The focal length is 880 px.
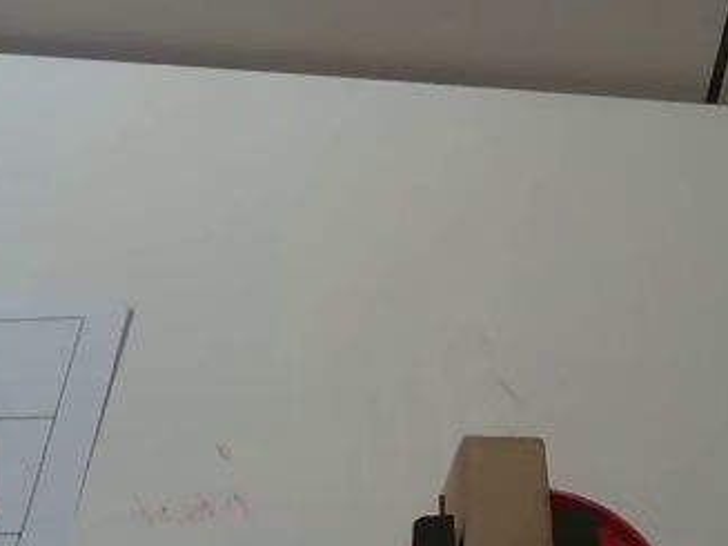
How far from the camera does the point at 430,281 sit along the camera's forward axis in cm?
26.7

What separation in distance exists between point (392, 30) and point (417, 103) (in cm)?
2.9

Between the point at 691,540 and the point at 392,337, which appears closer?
the point at 691,540

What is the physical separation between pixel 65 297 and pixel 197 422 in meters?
0.062

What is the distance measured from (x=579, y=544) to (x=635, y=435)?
8.3 cm

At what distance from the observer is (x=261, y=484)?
0.231 m

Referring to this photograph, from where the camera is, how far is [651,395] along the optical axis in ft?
0.774

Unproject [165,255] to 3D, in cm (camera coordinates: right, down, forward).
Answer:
(-6.1, -0.5, 28.3)

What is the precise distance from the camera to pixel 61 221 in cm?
29.5

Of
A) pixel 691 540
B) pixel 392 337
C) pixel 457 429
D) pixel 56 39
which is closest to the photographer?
pixel 691 540

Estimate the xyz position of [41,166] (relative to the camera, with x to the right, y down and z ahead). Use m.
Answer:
(-0.108, -0.036, 0.313)

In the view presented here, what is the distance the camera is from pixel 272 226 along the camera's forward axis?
0.941ft

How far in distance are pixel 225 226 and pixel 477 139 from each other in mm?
90

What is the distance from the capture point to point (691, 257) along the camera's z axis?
10.40 inches

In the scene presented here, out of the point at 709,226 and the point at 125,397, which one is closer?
the point at 125,397

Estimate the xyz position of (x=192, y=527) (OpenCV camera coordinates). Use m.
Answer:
(-0.043, 0.064, 0.225)

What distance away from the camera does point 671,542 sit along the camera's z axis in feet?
0.682

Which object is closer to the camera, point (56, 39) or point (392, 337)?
point (392, 337)

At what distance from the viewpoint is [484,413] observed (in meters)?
0.238

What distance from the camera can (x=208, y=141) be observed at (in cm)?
31.6

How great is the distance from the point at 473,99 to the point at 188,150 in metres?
0.102

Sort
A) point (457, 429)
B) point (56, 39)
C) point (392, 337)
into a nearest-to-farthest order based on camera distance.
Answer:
1. point (457, 429)
2. point (392, 337)
3. point (56, 39)

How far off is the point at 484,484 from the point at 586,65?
0.201m
